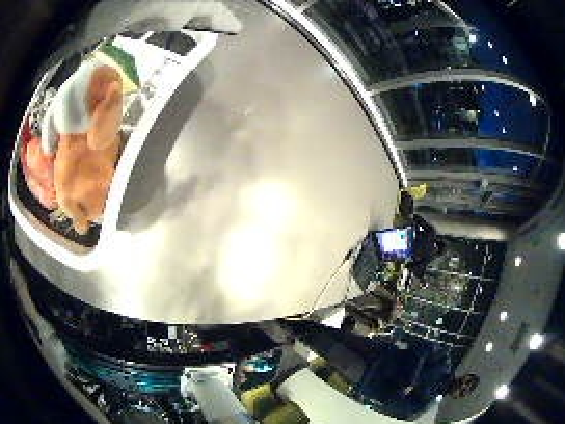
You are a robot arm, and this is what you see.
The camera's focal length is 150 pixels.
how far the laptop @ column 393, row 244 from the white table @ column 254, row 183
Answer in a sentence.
The straight-line distance between the laptop @ column 393, row 244 and the white table @ column 254, row 183 is 86.0 cm.

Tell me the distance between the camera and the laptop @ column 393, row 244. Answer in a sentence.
The estimated depth of the laptop @ column 393, row 244 from the camera is 76.6 cm.

